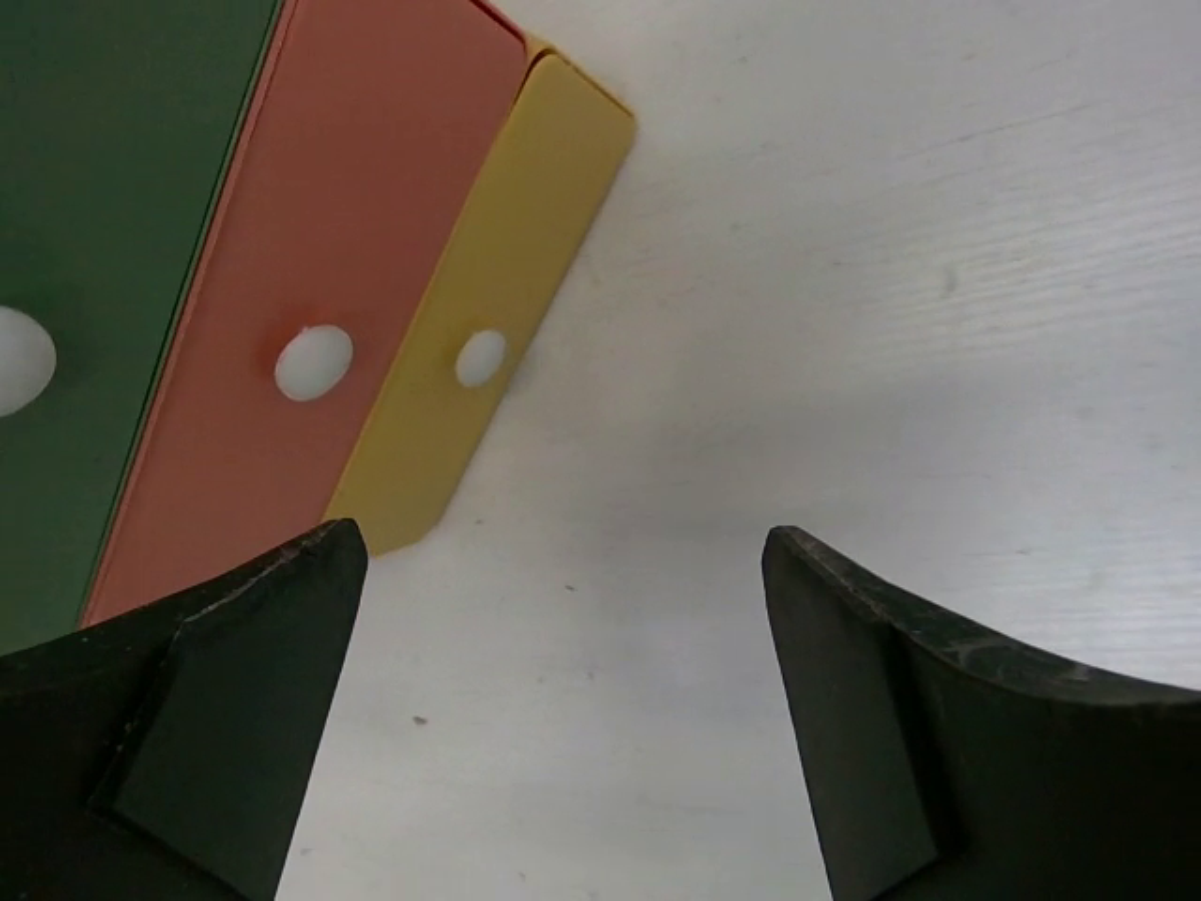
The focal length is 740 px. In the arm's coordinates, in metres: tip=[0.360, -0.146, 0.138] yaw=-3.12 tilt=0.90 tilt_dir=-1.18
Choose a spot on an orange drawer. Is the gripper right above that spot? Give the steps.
Orange drawer: at (385, 94)
Going straight down, the gripper lands at: (718, 482)
Offset right in the image: about -0.041 m
Offset up in the image: about 0.094 m
Image right, in the arm's axes = (cos(yaw), sin(yaw)) = (cos(-3.12), sin(-3.12)) = (-1.000, -0.022)
Image up, in the arm's axes = (-sin(yaw), cos(yaw)) = (0.022, -1.000)
Move = offset right * image right + offset up * image up = -0.041 * (-1.000, -0.022) + 0.094 * (0.022, -1.000) = (0.043, -0.093) m
Target = tip + move = (0.360, -0.146) + (0.043, -0.093) = (0.403, -0.239) m
Length of the move = sqrt(0.043^2 + (-0.093)^2) = 0.102 m
Lined up (within 0.02 m)? 0.102 >= 0.02, so no
